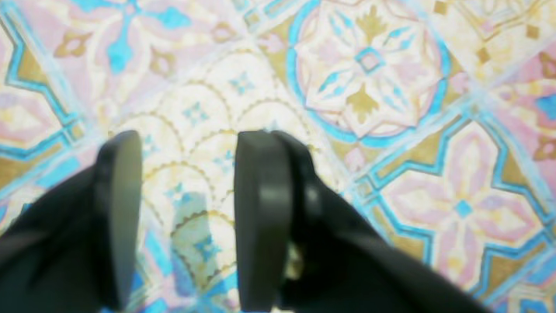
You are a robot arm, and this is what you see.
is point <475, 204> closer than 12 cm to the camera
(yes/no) no
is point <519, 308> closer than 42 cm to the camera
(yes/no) yes
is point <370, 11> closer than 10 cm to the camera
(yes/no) no
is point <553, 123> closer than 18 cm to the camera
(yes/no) no
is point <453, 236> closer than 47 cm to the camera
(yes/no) yes
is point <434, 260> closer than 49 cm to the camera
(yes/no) yes
